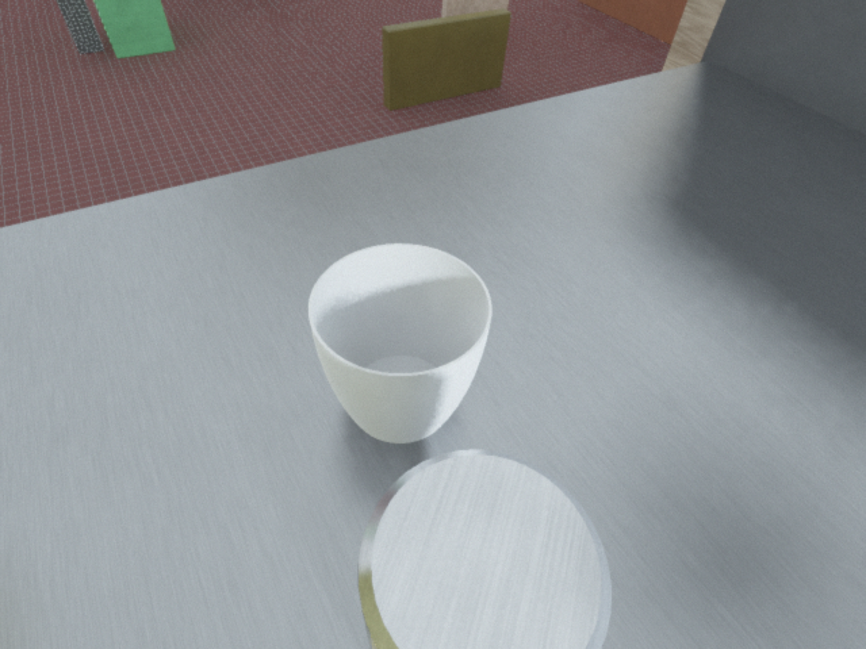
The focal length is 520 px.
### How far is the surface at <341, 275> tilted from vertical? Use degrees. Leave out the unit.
1

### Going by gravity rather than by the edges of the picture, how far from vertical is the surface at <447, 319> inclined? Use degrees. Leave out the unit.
9

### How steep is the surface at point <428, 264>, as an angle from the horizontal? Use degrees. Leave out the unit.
88

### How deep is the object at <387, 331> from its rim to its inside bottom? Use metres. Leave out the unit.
0.081

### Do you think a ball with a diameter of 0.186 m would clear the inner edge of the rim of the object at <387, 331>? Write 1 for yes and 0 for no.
0

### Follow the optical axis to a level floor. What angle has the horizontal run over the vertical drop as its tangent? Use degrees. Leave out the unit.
42

